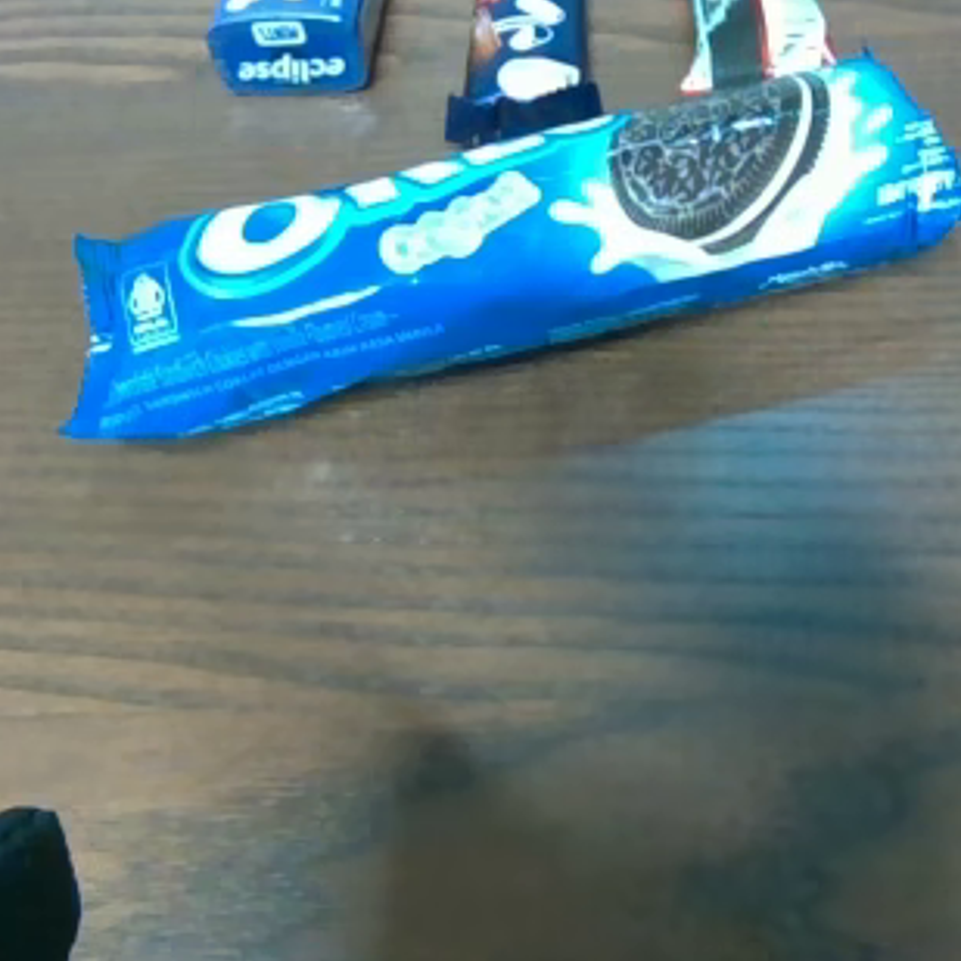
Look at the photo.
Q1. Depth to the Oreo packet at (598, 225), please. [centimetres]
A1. 19.3cm.

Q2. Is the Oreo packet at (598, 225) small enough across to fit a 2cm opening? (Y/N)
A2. N

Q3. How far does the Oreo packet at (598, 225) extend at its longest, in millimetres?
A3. My estimate is 170mm.

